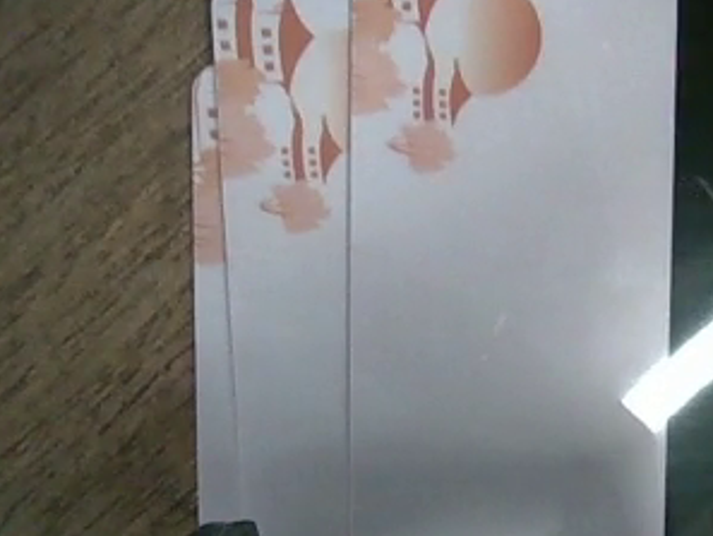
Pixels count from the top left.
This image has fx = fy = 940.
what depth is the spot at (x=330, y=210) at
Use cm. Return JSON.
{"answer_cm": 10.3}

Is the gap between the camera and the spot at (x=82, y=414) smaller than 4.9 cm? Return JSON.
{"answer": false}

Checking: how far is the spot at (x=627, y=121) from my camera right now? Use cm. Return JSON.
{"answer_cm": 10.3}

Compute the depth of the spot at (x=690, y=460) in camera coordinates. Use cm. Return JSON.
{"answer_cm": 10.7}

